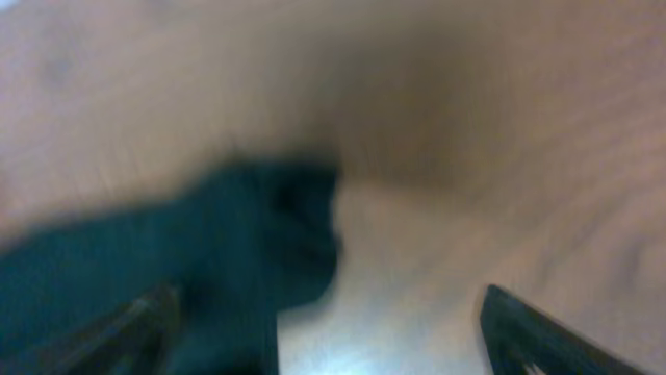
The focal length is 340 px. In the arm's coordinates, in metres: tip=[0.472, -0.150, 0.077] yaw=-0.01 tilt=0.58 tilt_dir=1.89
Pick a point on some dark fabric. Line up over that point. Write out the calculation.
Dark fabric: pixel (236, 243)
Spot straight below the gripper: (363, 271)
Error right in the picture ≈ -0.068 m
Error up in the picture ≈ 0.014 m
Picture right, in the arm's axes = (cos(yaw), sin(yaw)) = (cos(-0.01), sin(-0.01)) = (1.000, -0.010)
Picture up, in the arm's axes = (-sin(yaw), cos(yaw)) = (0.010, 1.000)
Move = error right × picture right + error up × picture up = -0.068 × (1.000, -0.010) + 0.014 × (0.010, 1.000) = (-0.068, 0.015) m
Target = tip + move = (0.472, -0.150) + (-0.068, 0.015) = (0.404, -0.135) m
Length of the move = √((-0.068)² + 0.015²) = 0.070 m
Lined up before the move (within 0.02 m)? 0.070 ≥ 0.02, so no
